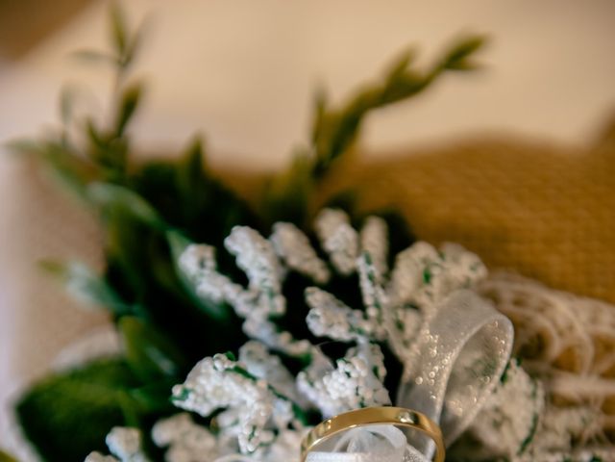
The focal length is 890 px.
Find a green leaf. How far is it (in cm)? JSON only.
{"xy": [87, 286], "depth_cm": 15.2}
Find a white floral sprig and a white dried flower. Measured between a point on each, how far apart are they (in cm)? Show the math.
White floral sprig: pixel (323, 319), depth ~ 12.7 cm
White dried flower: pixel (232, 396), depth ~ 12.6 cm
Difference in the image plane ~ 1.7 cm
Depth difference = 12.7 - 12.6 = 0.1 cm
Distance = sqrt(difference in the image plane**2 + depth difference**2) = sqrt(1.7**2 + 0.1**2) = 1.7 cm
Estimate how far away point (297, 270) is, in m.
0.139
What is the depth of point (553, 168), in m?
0.170
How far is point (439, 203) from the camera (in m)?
0.170
